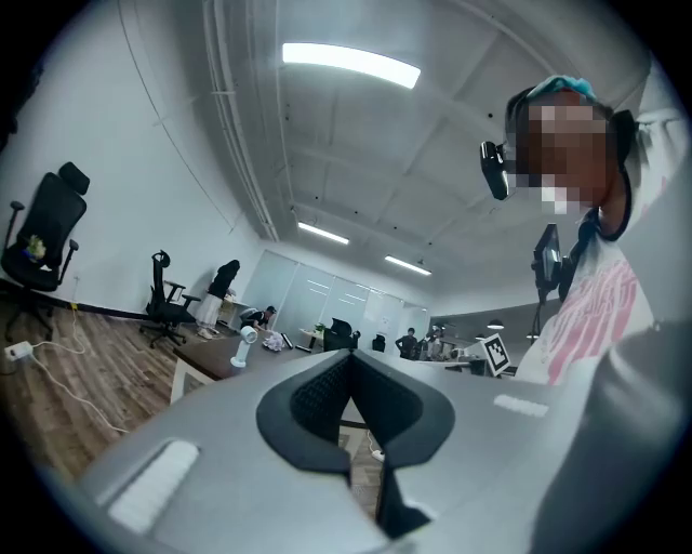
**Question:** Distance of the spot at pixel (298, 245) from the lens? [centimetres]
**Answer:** Estimated at 488.6 cm.

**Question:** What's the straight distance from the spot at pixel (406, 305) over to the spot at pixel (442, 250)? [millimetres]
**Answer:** approx 2056 mm

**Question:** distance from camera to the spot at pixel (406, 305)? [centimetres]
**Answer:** The camera is 506.5 cm from the spot at pixel (406, 305).

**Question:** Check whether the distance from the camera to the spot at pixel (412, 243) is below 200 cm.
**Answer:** nope

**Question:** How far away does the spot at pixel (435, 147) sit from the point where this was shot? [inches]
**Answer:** Roughly 82.8 in from the viewpoint.

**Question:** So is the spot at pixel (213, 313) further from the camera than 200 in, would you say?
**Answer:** nope

